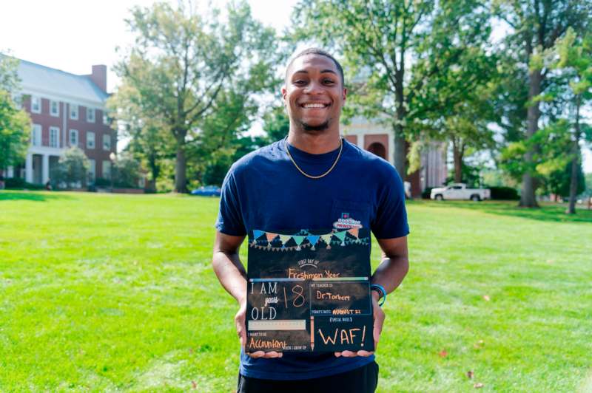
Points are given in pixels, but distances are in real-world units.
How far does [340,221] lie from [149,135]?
134 ft

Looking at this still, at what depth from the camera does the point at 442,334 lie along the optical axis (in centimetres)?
593

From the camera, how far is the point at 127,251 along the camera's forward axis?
10.6 meters

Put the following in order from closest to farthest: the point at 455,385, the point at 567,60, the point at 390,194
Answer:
1. the point at 390,194
2. the point at 455,385
3. the point at 567,60

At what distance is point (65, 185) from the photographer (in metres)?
53.1

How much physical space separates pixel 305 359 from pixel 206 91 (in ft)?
141

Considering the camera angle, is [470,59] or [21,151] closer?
[470,59]

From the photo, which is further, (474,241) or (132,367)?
(474,241)

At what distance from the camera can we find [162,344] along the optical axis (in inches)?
210

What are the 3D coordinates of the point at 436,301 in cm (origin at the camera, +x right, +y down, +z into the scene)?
(213, 159, 741)

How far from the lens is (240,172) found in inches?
89.8

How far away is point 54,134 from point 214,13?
31088 mm

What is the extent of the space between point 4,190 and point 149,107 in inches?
491

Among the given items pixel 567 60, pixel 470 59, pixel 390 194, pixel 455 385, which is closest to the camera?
pixel 390 194

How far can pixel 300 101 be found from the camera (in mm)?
2270

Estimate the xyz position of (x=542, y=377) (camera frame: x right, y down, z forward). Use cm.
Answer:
(241, 178, 482)

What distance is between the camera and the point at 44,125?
196 feet

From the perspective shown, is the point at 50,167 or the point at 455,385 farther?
the point at 50,167

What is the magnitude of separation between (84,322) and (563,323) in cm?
605

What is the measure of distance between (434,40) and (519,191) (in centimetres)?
3517

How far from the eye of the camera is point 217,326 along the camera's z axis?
5.93 m

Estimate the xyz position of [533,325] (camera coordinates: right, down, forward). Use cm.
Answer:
(306, 166, 632)

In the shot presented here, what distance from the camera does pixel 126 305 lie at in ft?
21.9
